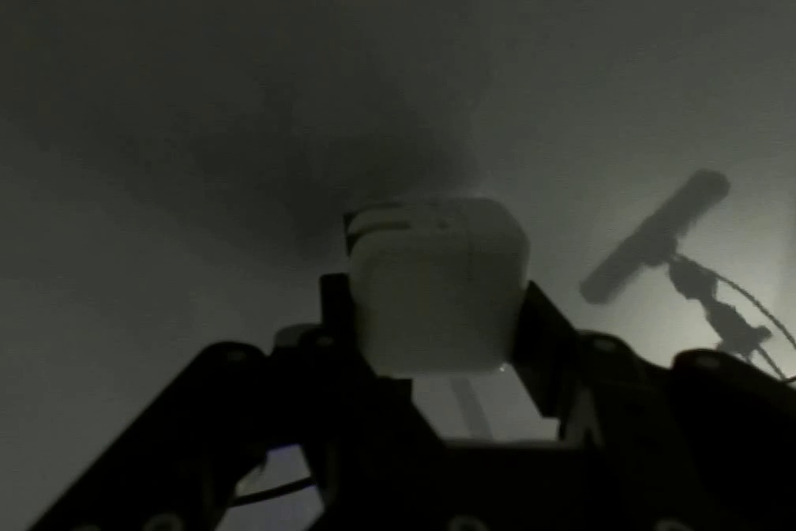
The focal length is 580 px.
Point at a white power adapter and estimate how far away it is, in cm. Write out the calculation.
Pixel: (439, 253)
Edges: (351, 292), (525, 282)
Size in pixels = sqrt((525 - 351)^2 + (292 - 282)^2) = 174 px
Real size ≈ 4.3 cm
Depth = focal length * real size / size in pixels = 580 * 4.3 / 174 = 14.3 cm
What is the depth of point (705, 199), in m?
0.189
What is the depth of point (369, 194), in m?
0.163
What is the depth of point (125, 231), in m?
0.157
